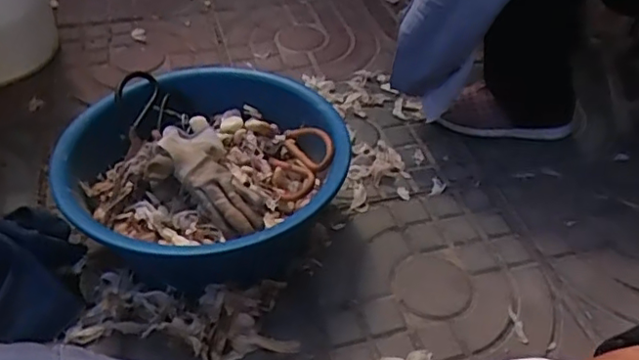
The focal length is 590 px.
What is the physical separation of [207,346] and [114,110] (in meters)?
0.319

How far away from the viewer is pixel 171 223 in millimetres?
674

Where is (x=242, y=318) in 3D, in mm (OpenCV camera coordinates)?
(-86, 154, 662)

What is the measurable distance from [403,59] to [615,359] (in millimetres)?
569

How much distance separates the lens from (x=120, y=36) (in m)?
1.100

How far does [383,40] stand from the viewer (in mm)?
1090

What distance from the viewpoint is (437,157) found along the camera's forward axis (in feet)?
2.797

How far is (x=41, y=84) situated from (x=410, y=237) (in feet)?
2.141

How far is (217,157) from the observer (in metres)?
0.695

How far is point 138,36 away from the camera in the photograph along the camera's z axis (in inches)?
43.24

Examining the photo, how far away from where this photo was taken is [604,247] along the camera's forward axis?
733mm

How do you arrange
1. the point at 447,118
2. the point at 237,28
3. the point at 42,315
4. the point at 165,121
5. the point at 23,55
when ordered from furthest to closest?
the point at 237,28
the point at 23,55
the point at 447,118
the point at 165,121
the point at 42,315

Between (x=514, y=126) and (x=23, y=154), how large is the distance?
2.364 ft

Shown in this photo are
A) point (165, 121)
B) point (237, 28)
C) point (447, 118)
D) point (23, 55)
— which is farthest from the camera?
point (237, 28)

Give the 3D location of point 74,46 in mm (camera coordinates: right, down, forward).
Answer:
(-444, -242, 1076)

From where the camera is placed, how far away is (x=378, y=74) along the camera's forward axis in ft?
3.239

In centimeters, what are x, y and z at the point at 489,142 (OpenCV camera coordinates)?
(24.7, -5.5, 86.4)

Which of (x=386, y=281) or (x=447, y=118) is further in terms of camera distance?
(x=447, y=118)

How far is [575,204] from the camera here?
777mm

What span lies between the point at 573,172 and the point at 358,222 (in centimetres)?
31.2

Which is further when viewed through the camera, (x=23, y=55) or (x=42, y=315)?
(x=23, y=55)

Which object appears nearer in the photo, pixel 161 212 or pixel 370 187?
pixel 161 212

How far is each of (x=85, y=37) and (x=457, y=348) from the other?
2.836ft
